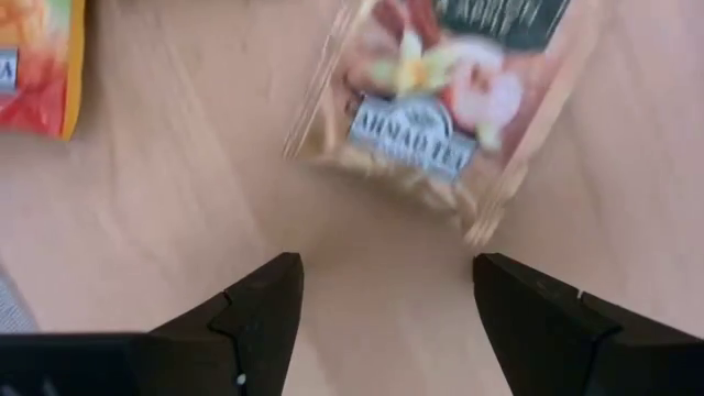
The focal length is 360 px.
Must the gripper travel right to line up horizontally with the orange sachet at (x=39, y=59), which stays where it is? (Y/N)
N
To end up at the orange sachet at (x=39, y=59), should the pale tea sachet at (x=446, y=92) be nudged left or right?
Left
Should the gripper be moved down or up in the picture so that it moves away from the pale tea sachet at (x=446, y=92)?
Down
